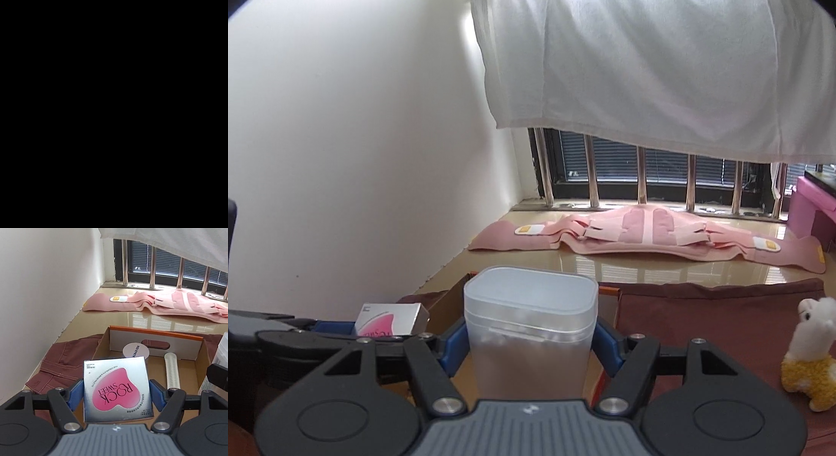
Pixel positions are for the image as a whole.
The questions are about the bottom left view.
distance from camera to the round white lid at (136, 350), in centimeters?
31.6 centimeters
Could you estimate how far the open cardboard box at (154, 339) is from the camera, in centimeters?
34.2 centimeters
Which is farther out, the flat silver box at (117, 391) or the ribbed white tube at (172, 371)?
The ribbed white tube
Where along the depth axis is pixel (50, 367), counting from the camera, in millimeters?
343 millimeters
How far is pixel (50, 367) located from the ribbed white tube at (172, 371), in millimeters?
280 millimeters
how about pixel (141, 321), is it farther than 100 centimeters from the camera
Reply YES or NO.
NO
